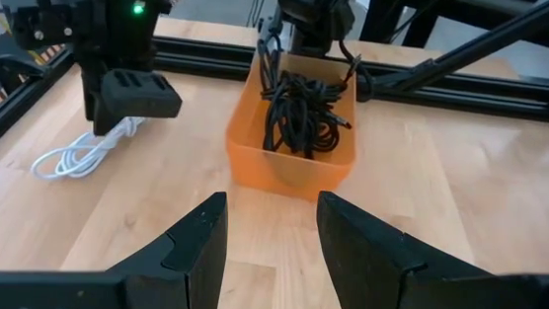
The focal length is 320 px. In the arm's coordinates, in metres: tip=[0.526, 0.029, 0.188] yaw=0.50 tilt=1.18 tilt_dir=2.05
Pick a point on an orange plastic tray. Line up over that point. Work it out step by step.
Orange plastic tray: pixel (276, 172)
Where the gripper would land: below the picture
Offset right in the picture ≈ 0.030 m
Offset up in the picture ≈ 0.151 m
Picture right, in the arm's axes = (cos(yaw), sin(yaw)) = (cos(0.50), sin(0.50)) = (0.878, 0.479)
Picture up, in the arm's axes = (-sin(yaw), cos(yaw)) = (-0.479, 0.878)
Move = offset right × picture right + offset up × picture up = 0.030 × (0.878, 0.479) + 0.151 × (-0.479, 0.878) = (-0.046, 0.147) m
New position = tip + move = (0.526, 0.029) + (-0.046, 0.147) = (0.480, 0.176) m
Distance to move = √((-0.046)² + 0.147²) = 0.154 m
Already lined up (within 0.02 m)? 0.154 ≥ 0.02, so no
